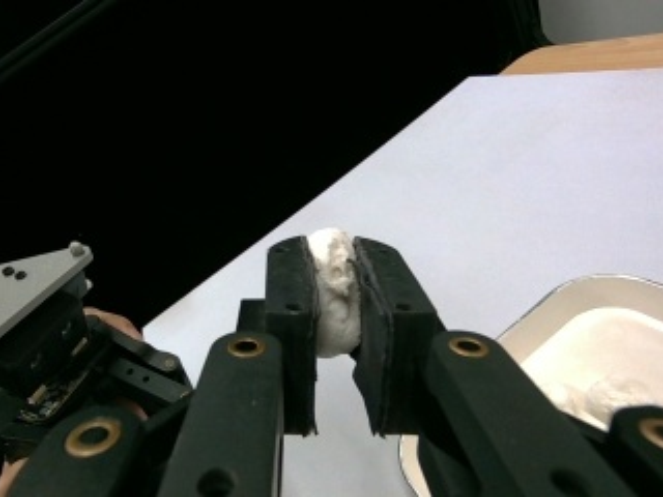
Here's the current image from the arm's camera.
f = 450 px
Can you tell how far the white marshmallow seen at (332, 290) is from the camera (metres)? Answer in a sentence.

The white marshmallow seen at (332, 290) lies at roughly 0.097 m from the camera.

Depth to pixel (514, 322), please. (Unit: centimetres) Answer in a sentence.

The camera is separated from pixel (514, 322) by 26.8 cm.

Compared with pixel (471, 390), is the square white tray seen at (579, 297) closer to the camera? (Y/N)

N.

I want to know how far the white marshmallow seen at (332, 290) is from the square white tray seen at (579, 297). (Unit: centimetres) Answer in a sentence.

The distance from the white marshmallow seen at (332, 290) to the square white tray seen at (579, 297) is 19.7 cm.

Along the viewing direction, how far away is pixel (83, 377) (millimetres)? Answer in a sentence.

Pixel (83, 377) is at a depth of 173 mm.

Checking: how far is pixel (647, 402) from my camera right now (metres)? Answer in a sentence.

The distance from the camera to pixel (647, 402) is 0.203 m.

